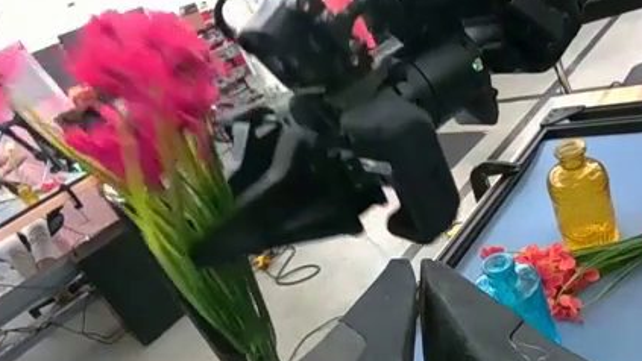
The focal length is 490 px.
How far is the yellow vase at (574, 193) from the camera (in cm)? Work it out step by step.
Actual span ≈ 6.1 cm
Edge pixels: (551, 198), (609, 187)
Span in pixels = √((609 − 551)² + (198 − 187)²) = 59 px
Distance = focal length × actual span ÷ span in pixels = 490 × 6.1 ÷ 59 = 50.7 cm
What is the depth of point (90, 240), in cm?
257.7
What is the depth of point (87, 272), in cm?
241.9
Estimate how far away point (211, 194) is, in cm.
22.7
